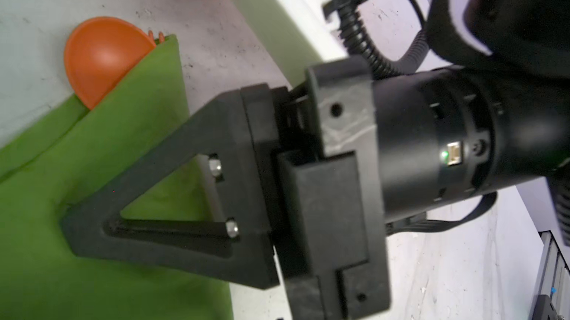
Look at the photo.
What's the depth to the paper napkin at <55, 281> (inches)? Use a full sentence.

The paper napkin at <55, 281> appears at a camera distance of 3.7 in.

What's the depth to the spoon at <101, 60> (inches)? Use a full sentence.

The spoon at <101, 60> appears at a camera distance of 4.5 in.

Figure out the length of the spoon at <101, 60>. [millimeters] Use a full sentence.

Lengthwise, the spoon at <101, 60> comes in at around 38 mm.

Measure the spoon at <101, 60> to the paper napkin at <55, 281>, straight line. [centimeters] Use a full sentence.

The distance separating the spoon at <101, 60> and the paper napkin at <55, 281> is roughly 9.0 cm.

